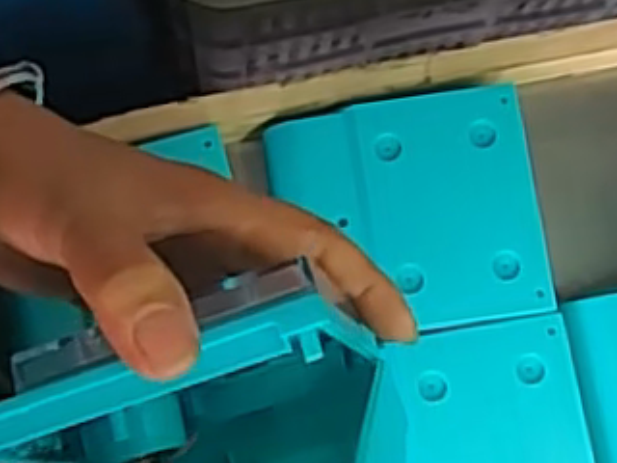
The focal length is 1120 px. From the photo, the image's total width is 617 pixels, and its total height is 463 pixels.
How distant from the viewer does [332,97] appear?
0.503m

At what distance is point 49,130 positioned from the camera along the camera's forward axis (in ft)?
1.061

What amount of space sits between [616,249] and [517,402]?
90 millimetres

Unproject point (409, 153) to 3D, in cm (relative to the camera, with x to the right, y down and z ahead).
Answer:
(4.4, -3.5, 49.0)

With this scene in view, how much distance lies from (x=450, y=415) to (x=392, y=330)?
0.456ft

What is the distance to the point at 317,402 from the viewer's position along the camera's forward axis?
370mm

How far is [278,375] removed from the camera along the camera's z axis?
0.372 metres

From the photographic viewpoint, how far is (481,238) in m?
0.485

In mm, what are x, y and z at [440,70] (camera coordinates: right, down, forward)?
(60, -74, 506)

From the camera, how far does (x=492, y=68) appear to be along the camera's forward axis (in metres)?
0.507

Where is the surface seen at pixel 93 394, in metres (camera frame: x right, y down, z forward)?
(-0.056, 0.042, 0.291)

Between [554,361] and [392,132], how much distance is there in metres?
0.120

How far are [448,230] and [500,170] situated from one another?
0.035 m

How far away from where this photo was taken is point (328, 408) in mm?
369

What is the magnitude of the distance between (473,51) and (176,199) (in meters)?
0.230

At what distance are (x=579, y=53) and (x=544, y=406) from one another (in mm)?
160

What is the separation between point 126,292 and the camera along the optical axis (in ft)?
0.913

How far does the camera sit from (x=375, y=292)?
1.137ft
